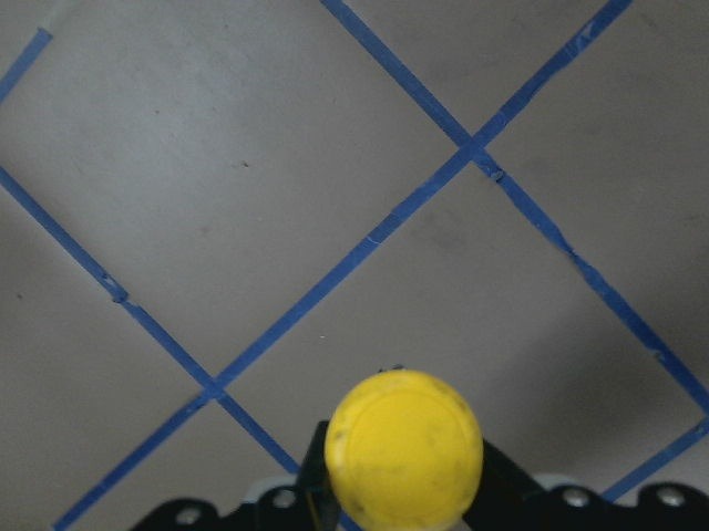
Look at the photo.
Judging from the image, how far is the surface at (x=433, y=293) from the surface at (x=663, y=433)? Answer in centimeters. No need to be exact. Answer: 18 centimeters
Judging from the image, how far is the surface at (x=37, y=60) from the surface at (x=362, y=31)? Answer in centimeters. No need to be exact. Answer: 21 centimeters
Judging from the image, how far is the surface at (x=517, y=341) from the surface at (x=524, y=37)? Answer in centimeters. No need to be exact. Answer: 19 centimeters
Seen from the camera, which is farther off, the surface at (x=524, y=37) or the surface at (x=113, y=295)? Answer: the surface at (x=113, y=295)
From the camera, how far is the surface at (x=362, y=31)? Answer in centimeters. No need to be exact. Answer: 31 centimeters
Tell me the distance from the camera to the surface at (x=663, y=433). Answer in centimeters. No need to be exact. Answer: 34 centimeters
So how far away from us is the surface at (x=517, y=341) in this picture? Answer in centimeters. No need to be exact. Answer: 33 centimeters
